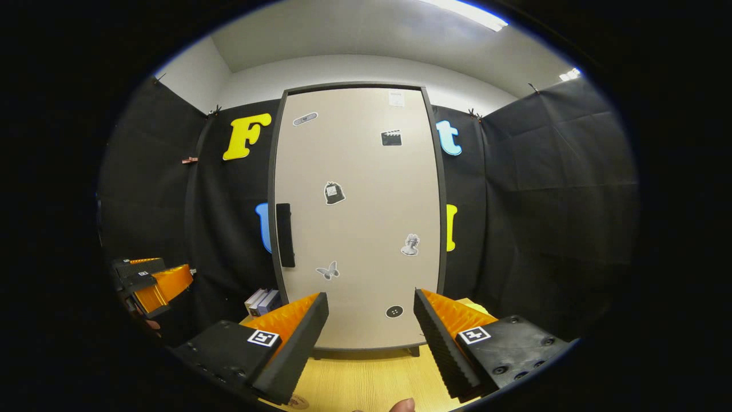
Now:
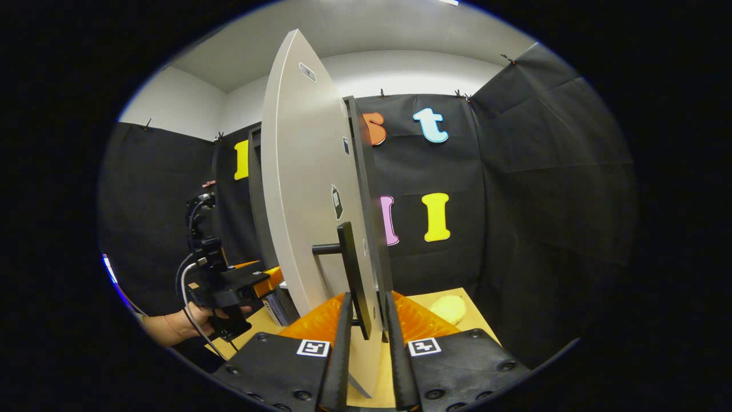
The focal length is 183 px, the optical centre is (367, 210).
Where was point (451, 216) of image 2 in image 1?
[457, 228]
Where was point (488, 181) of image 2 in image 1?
[490, 197]
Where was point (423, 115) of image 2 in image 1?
[441, 127]
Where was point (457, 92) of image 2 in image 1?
[471, 111]
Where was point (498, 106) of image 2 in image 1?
[511, 129]
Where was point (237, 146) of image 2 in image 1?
[234, 123]
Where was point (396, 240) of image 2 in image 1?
hidden
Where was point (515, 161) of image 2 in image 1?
[522, 180]
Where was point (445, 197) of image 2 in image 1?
[454, 209]
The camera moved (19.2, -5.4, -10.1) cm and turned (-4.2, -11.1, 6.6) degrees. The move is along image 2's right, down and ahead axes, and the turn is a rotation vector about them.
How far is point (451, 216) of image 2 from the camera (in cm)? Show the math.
Match in image 1: (457, 228)
Lens distortion: too large to triangulate
Depth ~ 86.7 cm
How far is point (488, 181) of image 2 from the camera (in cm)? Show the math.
Match in image 1: (490, 197)
Lens distortion: too large to triangulate
Depth ~ 79.7 cm
